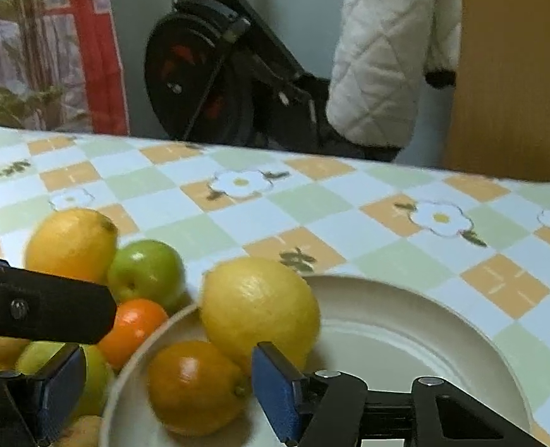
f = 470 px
> distance camera pixel column 23, row 23
(Unit: cm)
Approximately 89.2 centimeters.
> Is pixel column 210, row 199 or is pixel column 457, row 426 the farther one from the camera?
Pixel column 210, row 199.
> closer one? pixel column 112, row 42 / pixel column 464, row 36
Pixel column 464, row 36.
> Pick the farther one: pixel column 472, row 281 or pixel column 342, row 202.
Pixel column 342, row 202.
> Can you estimate how far pixel column 472, row 281 is from pixel column 23, row 23, in cm?
Approximately 103.2 centimeters.
